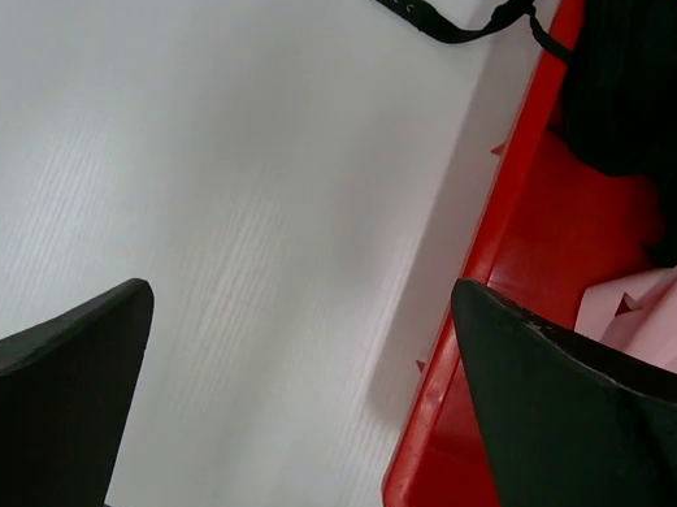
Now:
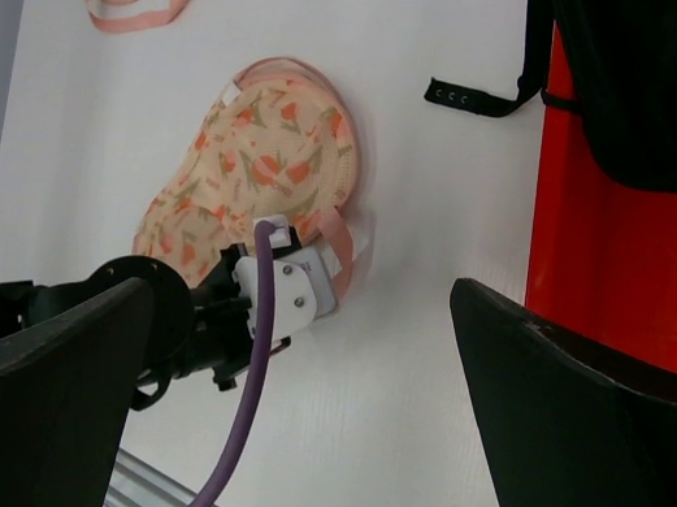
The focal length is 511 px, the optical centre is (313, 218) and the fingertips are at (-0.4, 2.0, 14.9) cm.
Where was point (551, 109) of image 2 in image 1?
[548, 55]
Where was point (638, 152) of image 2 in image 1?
[606, 128]
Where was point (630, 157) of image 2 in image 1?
[597, 130]
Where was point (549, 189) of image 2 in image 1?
[524, 141]
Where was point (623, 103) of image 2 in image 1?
[621, 74]
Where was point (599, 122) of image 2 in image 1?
[591, 86]
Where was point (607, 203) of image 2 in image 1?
[544, 166]
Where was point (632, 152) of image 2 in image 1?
[601, 126]
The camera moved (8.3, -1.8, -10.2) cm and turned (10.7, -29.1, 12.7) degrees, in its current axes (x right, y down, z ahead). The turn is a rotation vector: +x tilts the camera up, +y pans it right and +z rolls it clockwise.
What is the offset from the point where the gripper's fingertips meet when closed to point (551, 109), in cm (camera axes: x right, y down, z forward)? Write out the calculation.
In image 1: (548, 55)
Lens distortion: small
Without the rotation = (548, 55) rotated by (-10.7, 29.1, -12.7) degrees = (908, 4)
Disparity in x = 908 - 551 = 357 px
Pixels from centre = 908 - 313 = 595 px
Depth = (focal length · move right - pixels from centre · move ahead) / disparity = (511 · 8.3 - 595 · (-10.2)) / 357 = (4241.3 - (-6069)) / 357 = 10310.3 / 357 = 28.9 cm
Right of the camera = (x - centre x) · depth / focal length = (551 - 313) · 28.9 / 511 = 13.5 cm
Down from the camera = (y - centre y) · depth / focal length = (109 - 218) · 28.9 / 511 = -6.2 cm
Offset = (right, down, depth) - fingertips = (13.5, -6.2, 28.9) - (-0.4, 2.0, 14.9) = (13.9, -8.2, 14.0) cm
If I closed now, would that point be between the fingertips? no
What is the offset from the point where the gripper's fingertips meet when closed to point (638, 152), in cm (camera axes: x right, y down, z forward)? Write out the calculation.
In image 1: (606, 128)
Lens distortion: small
Without the rotation = (606, 128) rotated by (-10.7, 29.1, -12.7) degrees = (1084, 62)
Disparity in x = 1084 - 638 = 446 px
Pixels from centre = 1084 - 313 = 771 px
Depth = (focal length · move right - pixels from centre · move ahead) / disparity = (511 · 8.3 - 771 · (-10.2)) / 446 = (4241.3 - (-7864.2)) / 446 = 12105.5 / 446 = 27.1 cm
Right of the camera ≈ 17.5 cm
Down from the camera ≈ -3.6 cm
Offset = (right, down, depth) - fingertips = (17.5, -3.6, 27.1) - (-0.4, 2.0, 14.9) = (17.9, -5.6, 12.2) cm
If I closed now, would that point be between the fingertips? no
